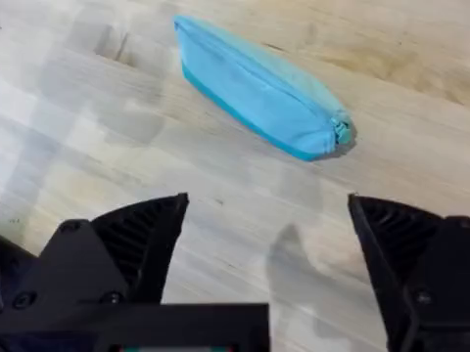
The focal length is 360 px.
### Figure out the length of the light blue fabric pouch at (270, 94). No need to be exact.
around 9 inches

